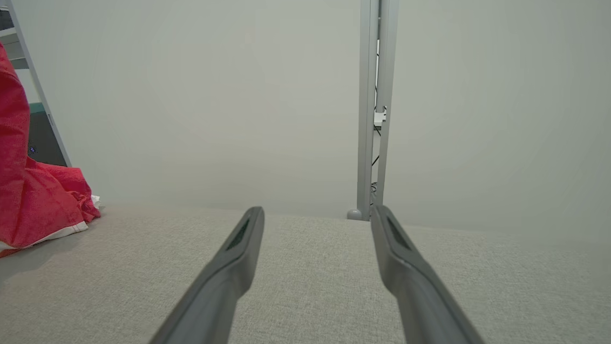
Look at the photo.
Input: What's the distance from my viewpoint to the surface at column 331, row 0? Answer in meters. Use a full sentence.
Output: From the viewpoint of this photo, the surface at column 331, row 0 is 0.569 m away.
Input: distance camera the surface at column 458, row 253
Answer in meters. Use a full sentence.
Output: From where the picture was taken, the surface at column 458, row 253 is about 0.313 m away.
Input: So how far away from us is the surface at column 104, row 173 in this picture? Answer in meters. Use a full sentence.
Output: The surface at column 104, row 173 has a depth from the camera of 0.884 m.
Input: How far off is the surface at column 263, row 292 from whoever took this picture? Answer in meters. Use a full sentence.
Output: Judging by eye, the surface at column 263, row 292 is 0.260 m from the camera.
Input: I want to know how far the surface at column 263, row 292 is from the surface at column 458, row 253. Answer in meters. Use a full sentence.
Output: Measured in 3D, the distance from the surface at column 263, row 292 to the surface at column 458, row 253 is 0.238 m.
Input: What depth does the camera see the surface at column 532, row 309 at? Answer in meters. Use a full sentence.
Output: Seen from the camera, the surface at column 532, row 309 lies at a depth of 0.226 m.
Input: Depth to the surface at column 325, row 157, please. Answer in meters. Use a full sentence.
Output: In camera coordinates, the surface at column 325, row 157 has a depth of 0.675 m.
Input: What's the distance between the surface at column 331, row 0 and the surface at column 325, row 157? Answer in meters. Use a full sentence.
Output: The segment joining the surface at column 331, row 0 and the surface at column 325, row 157 has a length of 0.337 m.
